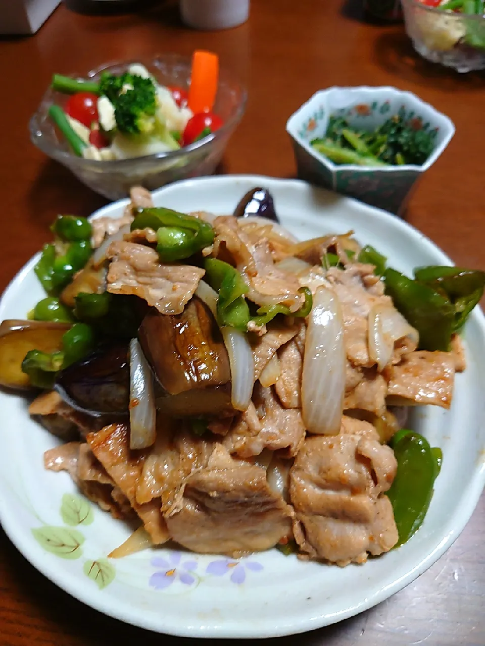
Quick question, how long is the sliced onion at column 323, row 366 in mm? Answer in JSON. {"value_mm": 60}
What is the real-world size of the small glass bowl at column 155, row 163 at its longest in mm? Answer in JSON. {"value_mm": 119}
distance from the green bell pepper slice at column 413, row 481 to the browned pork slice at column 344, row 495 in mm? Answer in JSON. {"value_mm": 29}
